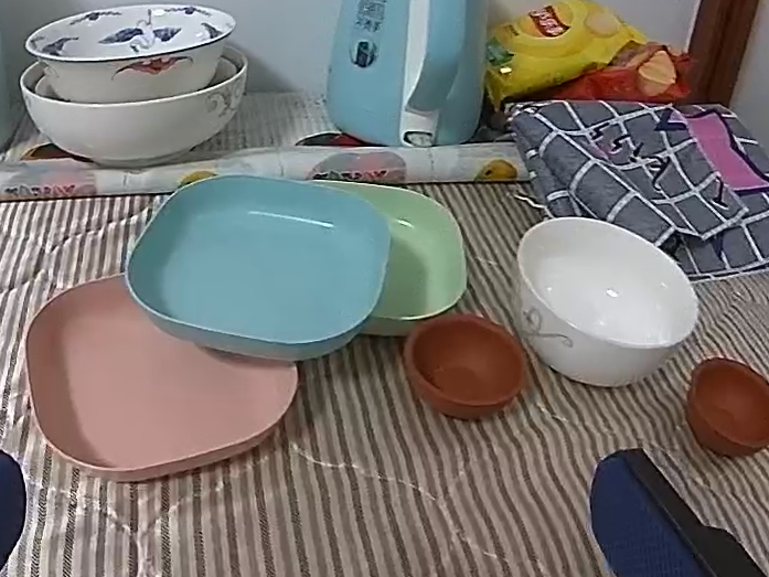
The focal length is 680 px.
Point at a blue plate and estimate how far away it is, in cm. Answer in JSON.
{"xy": [263, 267], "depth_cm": 40.4}
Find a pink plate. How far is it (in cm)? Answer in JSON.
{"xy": [134, 402], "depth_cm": 36.1}
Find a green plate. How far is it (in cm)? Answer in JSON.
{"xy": [428, 263], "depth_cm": 47.0}
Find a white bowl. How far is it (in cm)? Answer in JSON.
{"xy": [606, 302], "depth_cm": 42.0}
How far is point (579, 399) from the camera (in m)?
0.383
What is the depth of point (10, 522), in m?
0.099
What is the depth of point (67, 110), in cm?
47.2
